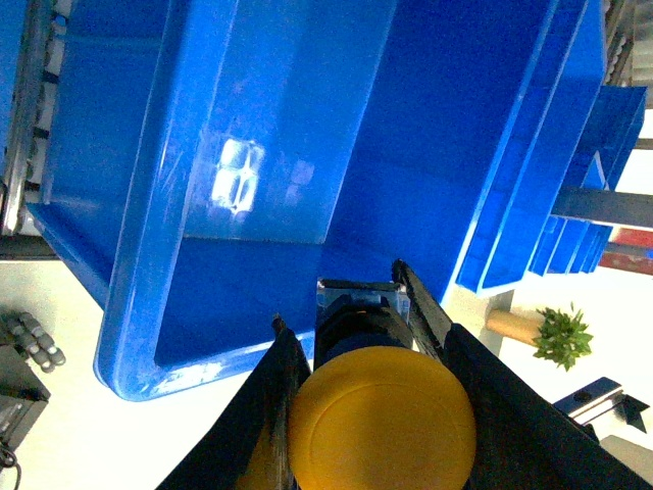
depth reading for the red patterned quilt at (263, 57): Not visible.
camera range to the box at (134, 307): 14.7 centimetres.
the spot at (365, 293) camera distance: 11.8 centimetres.
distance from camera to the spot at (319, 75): 41.8 centimetres.
